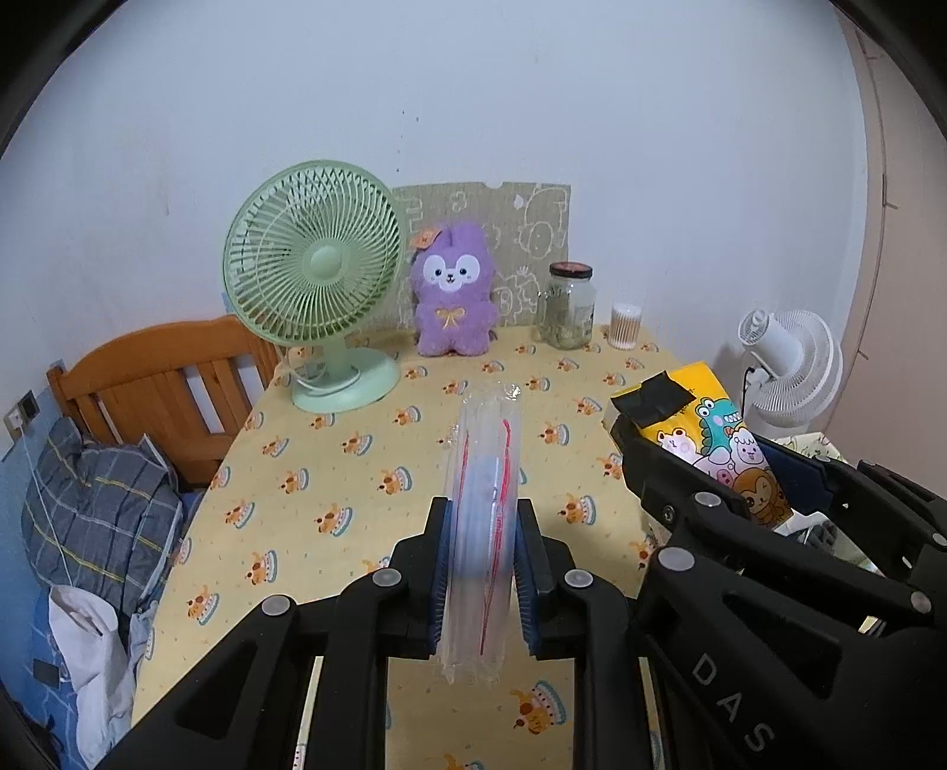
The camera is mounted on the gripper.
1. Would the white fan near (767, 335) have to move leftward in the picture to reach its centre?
yes
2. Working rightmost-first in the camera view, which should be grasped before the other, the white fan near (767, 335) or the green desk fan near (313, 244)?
the white fan
